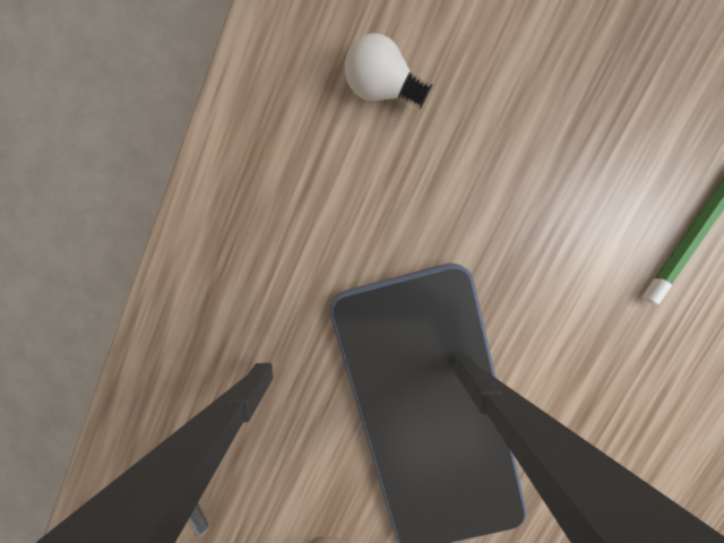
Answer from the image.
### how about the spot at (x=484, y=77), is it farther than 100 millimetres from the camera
yep

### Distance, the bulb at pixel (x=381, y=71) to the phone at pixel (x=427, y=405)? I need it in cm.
16.4 centimetres

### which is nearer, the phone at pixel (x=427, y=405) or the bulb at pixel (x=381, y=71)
the bulb

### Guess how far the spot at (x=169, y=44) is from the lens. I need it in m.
0.768 metres

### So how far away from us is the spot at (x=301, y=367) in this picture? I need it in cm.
18.7 centimetres

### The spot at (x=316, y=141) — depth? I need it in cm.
17.0 centimetres

